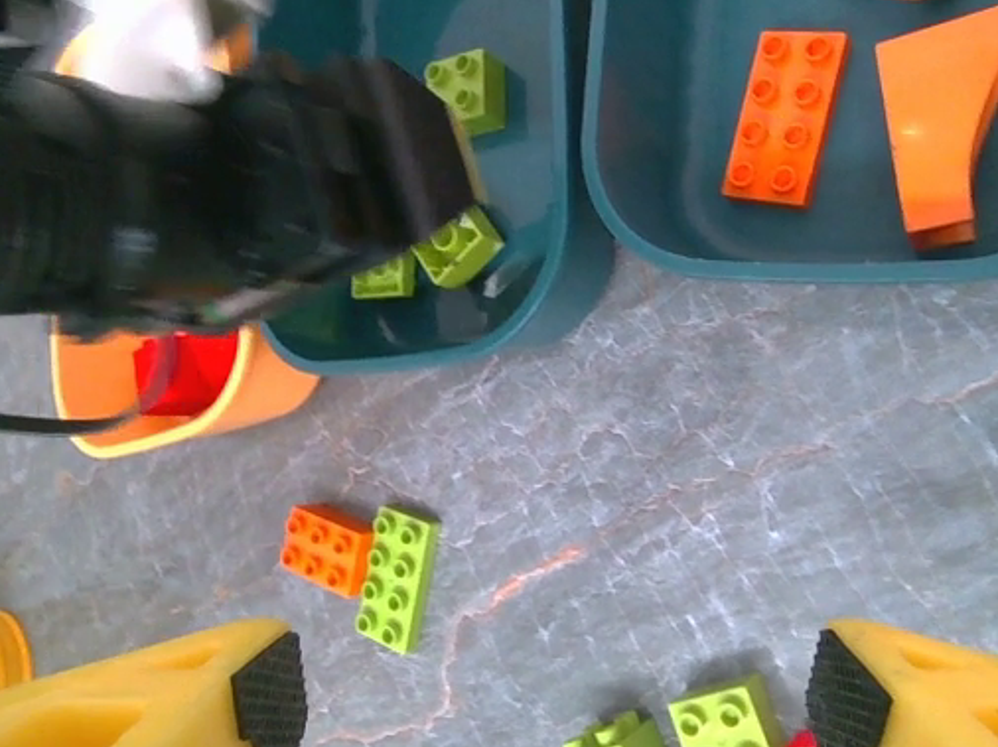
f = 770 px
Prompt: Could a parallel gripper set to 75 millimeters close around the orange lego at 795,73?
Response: yes

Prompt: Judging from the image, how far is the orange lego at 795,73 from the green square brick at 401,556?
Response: It's about 266 millimeters.

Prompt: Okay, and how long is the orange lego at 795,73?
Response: Around 63 millimeters long.

